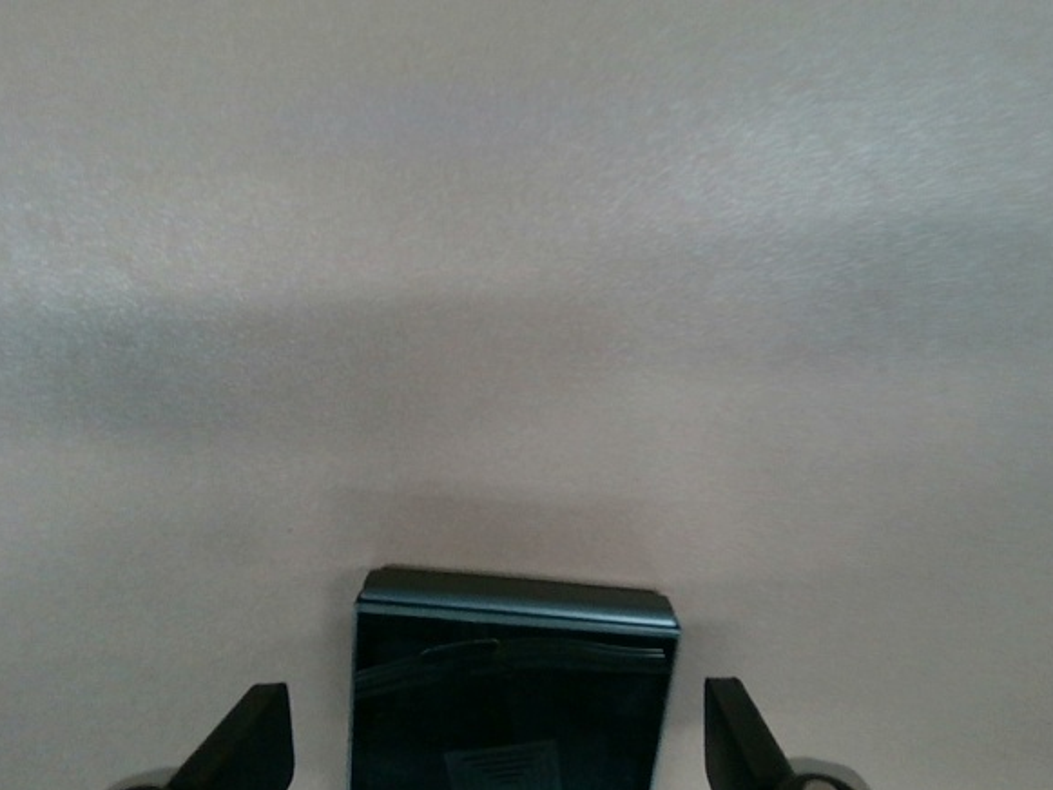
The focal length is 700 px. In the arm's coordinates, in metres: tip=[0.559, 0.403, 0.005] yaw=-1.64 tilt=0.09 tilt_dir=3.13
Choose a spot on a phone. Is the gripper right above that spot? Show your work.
Phone: at (510, 743)
Where the gripper would land: (498, 692)
Offset right in the image ≈ 0.003 m
Offset up in the image ≈ -0.010 m
Image right, in the arm's axes = (cos(yaw), sin(yaw)) = (cos(-1.64), sin(-1.64)) = (-0.069, -0.998)
Image up, in the arm's axes = (-sin(yaw), cos(yaw)) = (0.998, -0.069)
Move = offset right · image right + offset up · image up = 0.003 · (-0.069, -0.998) + (-0.010) · (0.998, -0.069) = (-0.010, -0.002) m
New position = tip + move = (0.559, 0.403) + (-0.010, -0.002) = (0.549, 0.401) m
Distance to move = √((-0.010)² + (-0.002)²) = 0.010 m
Lined up (within 0.02 m)? 0.010 < 0.02, so yes
